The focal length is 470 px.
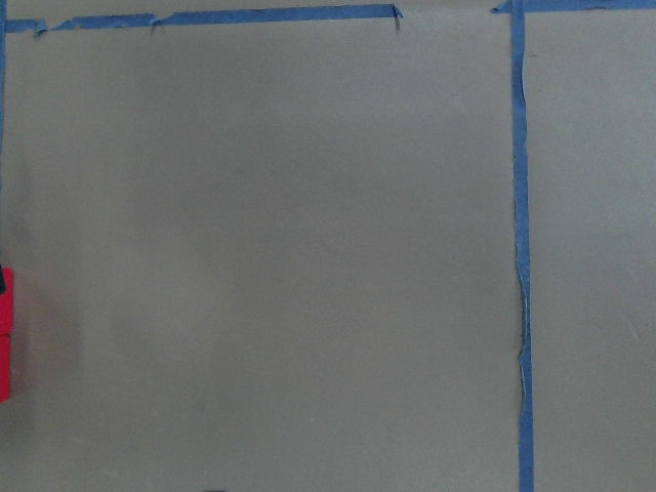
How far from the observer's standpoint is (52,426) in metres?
0.35

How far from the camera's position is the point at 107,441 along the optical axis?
0.35 meters

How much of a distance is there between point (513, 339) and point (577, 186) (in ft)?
0.40

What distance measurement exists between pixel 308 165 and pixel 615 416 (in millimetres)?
284

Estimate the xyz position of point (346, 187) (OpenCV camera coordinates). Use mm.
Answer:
(13, -42, 350)

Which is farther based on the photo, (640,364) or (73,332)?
(73,332)

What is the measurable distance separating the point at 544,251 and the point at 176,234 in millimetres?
270

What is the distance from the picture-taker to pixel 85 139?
1.187 feet

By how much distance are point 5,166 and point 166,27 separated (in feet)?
0.54

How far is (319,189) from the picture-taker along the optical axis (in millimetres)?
351

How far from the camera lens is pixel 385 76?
13.88 inches

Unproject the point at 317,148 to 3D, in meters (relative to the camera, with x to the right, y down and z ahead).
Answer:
(-0.009, -0.072, 0.353)

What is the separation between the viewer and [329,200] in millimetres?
351

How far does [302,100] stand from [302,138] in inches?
1.13

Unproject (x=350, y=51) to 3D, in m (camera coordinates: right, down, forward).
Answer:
(0.015, -0.144, 0.355)

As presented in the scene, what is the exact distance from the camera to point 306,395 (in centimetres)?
34.5

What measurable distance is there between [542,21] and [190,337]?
35.0cm

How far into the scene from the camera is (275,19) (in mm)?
358

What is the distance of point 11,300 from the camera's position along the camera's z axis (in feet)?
1.17
